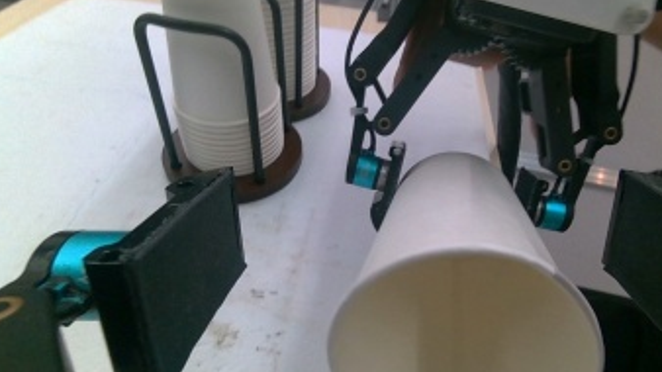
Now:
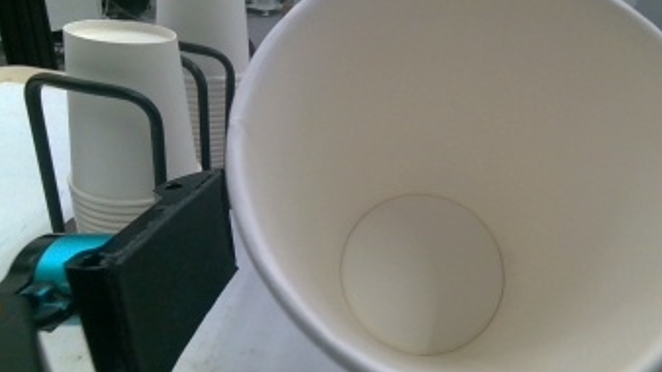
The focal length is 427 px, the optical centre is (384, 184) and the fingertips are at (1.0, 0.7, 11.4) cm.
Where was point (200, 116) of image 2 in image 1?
[275, 34]
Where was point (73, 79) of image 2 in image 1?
[172, 19]
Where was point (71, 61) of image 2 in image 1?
[166, 0]
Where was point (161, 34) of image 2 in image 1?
out of view
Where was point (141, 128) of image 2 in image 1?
[234, 58]
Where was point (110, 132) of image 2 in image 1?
[207, 62]
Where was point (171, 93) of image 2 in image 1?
[254, 23]
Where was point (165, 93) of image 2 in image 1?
[250, 25]
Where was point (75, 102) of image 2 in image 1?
[174, 37]
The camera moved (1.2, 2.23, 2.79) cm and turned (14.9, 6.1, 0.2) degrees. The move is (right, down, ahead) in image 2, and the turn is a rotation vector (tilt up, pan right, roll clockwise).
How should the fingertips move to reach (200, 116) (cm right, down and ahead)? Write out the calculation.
Same point in image 1: (275, 34)
Lens distortion: small
Without the rotation = (275, 34) rotated by (-14.9, -6.1, -0.2) degrees = (232, 148)
Disparity in x = 232 − 200 = 32 px
Pixels from centre = 232 − 384 = -152 px
Depth = (focal length × move right − pixels from centre × move ahead) ÷ disparity = (427 × 1.2 − (-152) × 2.79) ÷ 32 = (512.4 − (-424.08)) ÷ 32 = 936.48 ÷ 32 = 29.3 cm
Right of the camera = (x − centre x) × depth ÷ focal length = (200 − 384) × 29.3 ÷ 427 = -12.6 cm
Down from the camera = (y − centre y) × depth ÷ focal length = (116 − 184) × 29.3 ÷ 427 = -4.7 cm
Offset = (right, down, depth) − fingertips = (-12.6, -4.7, 29.3) − (1.0, 0.7, 11.4) = (-13.6, -5.4, 17.9) cm
Between the fingers? no
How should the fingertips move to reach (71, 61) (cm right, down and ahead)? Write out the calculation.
Same point in image 1: (166, 0)
Lens distortion: small
Without the rotation = (166, 0) rotated by (-14.9, -6.1, -0.2) degrees = (124, 115)
Disparity in y = 115 − 61 = 54 px
Pixels from centre = 115 − 184 = -69 px
Depth = (focal length × move down − pixels from centre × move ahead) ÷ disparity = (427 × 2.23 − (-69) × 2.79) ÷ 54 = (952.21 − (-192.51)) ÷ 54 = 1144.72 ÷ 54 = 21.2 cm
Right of the camera ≈ -15.8 cm
Down from the camera ≈ -6.1 cm
Offset = (right, down, depth) − fingertips = (-15.8, -6.1, 21.2) − (1.0, 0.7, 11.4) = (-16.8, -6.8, 9.8) cm
Between the fingers? no
